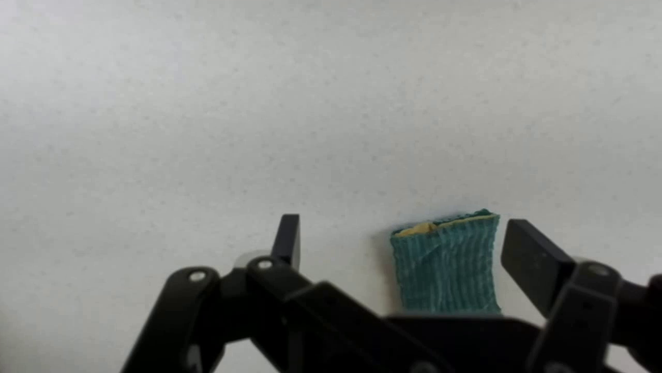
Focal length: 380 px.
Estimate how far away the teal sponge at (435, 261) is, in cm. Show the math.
Actual span ≈ 7.4 cm
Opposite edges: (395, 262), (491, 261)
Span in the image = √((491 - 395)² + (262 - 261)²) = 96 px
Depth = focal length · actual span / span in the image = 380 · 7.4 / 96 = 29.3 cm
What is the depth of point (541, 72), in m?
0.262
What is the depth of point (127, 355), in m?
0.346
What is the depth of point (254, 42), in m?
0.250
